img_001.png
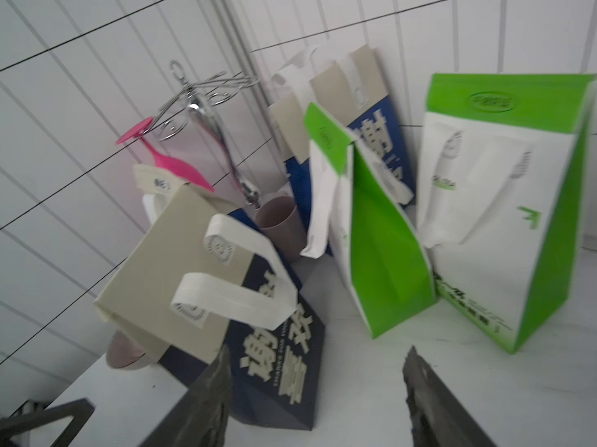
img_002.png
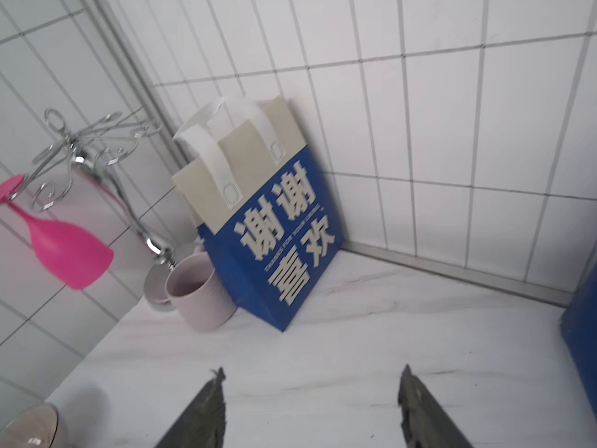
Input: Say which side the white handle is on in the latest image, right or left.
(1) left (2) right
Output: (1) left
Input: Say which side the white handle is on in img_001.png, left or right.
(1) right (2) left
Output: (2) left
